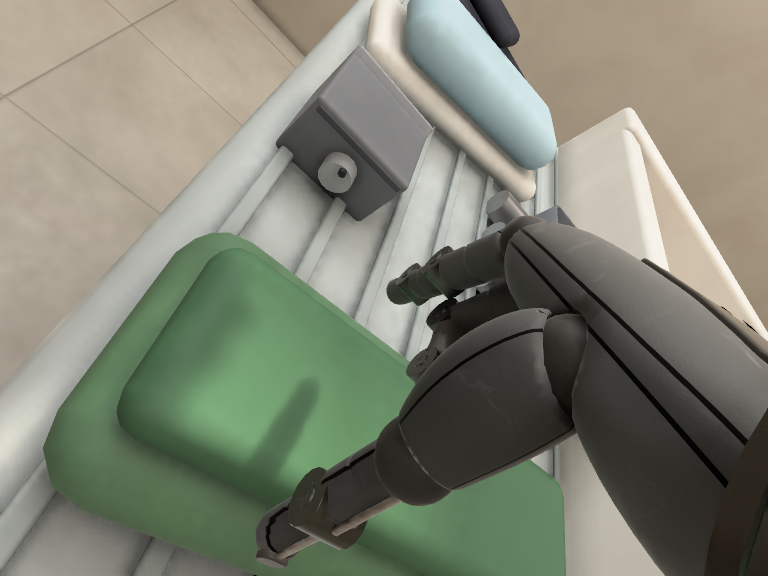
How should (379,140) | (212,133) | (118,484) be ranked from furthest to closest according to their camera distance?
(212,133) → (379,140) → (118,484)

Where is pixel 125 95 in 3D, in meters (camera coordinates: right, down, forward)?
(-0.669, -0.498, 1.167)

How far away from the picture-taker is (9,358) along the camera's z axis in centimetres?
82.0

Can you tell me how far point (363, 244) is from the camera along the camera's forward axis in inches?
14.59

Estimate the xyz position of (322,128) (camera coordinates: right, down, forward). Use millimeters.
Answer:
(-43, -112, 316)

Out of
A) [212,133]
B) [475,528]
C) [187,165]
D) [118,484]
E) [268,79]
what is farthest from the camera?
[268,79]

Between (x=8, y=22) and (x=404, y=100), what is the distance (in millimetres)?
1179

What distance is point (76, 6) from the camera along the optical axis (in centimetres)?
115.8

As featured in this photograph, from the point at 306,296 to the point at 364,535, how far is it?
107 mm

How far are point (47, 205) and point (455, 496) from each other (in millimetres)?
1074

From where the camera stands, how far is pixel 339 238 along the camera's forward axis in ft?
1.16

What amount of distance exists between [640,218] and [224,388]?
586mm

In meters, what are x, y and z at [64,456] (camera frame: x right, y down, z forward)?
(-0.111, 0.058, 0.156)

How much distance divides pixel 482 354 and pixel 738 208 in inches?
86.92

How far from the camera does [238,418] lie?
0.543 ft

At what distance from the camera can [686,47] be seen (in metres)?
1.44

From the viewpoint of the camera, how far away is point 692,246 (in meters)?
0.85

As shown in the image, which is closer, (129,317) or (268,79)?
(129,317)

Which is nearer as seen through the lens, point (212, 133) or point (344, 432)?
point (344, 432)

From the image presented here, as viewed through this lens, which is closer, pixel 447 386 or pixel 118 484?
pixel 447 386

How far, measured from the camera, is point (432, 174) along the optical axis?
492 mm

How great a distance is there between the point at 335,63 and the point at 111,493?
406mm

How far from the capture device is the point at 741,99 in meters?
1.50
